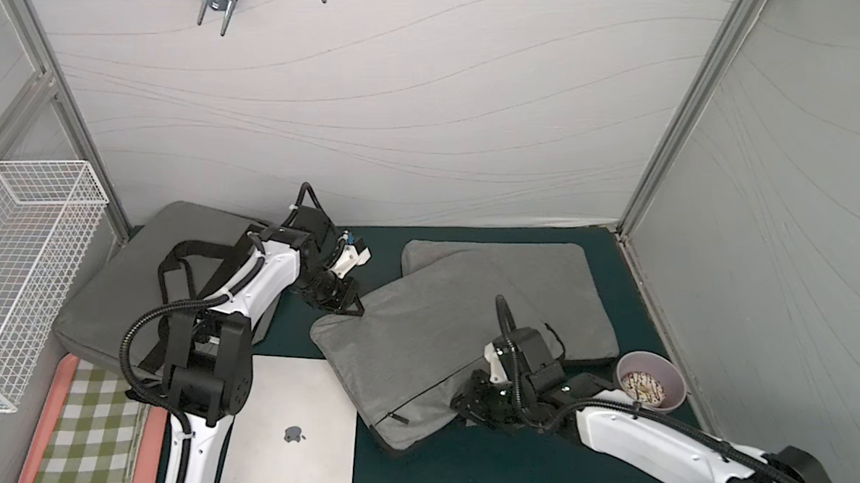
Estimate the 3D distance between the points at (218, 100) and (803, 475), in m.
0.992
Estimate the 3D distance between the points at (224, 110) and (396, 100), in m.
0.335
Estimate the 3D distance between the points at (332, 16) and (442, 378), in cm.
63.7
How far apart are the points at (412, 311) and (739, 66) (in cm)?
71.3
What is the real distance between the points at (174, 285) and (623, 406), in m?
0.820
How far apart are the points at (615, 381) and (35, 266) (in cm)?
91.4
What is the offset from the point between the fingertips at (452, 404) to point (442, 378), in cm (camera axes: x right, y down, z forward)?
-1.5, -4.1, 1.1
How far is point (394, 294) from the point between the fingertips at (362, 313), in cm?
7.4
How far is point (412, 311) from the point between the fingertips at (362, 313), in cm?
9.6
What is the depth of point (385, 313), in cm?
100.0
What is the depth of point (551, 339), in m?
0.979
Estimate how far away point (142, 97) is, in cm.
99.9
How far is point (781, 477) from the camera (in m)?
0.439
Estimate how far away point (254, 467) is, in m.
0.867
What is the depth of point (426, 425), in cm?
85.1
